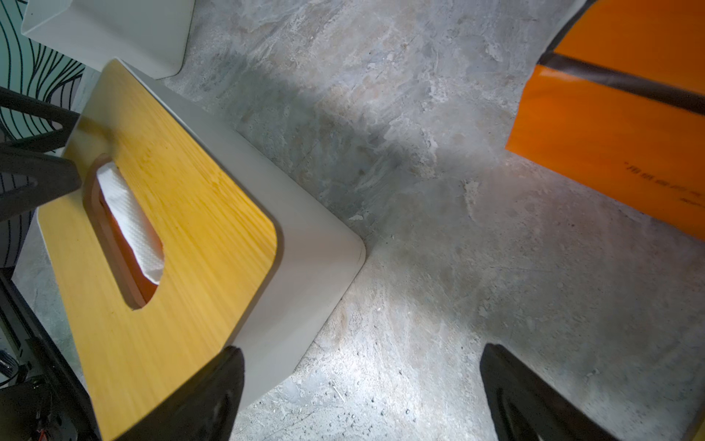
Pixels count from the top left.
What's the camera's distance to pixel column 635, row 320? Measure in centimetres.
12.0 centimetres
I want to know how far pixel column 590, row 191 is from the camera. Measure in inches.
5.2 inches
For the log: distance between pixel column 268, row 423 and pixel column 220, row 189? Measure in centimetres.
17.8 centimetres
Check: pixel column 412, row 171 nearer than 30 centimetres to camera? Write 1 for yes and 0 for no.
1
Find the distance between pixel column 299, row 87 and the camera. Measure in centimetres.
21.8 centimetres
